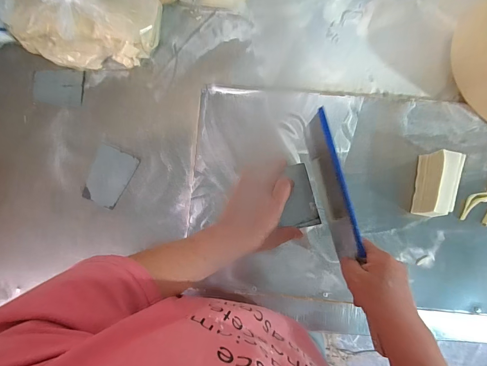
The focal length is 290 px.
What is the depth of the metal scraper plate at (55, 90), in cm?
52.6
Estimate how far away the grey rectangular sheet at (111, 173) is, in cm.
50.3
